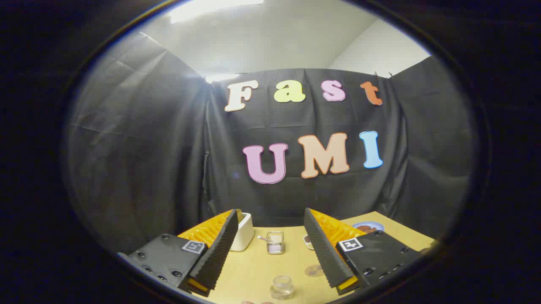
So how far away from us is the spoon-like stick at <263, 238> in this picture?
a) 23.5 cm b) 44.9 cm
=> b
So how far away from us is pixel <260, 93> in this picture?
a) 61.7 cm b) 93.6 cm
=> b
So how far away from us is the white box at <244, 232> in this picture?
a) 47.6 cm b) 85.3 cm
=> a
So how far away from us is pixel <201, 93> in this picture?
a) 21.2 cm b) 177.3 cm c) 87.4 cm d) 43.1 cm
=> c
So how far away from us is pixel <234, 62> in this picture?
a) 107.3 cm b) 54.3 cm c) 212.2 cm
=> a
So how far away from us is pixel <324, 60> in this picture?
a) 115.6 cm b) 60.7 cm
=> a
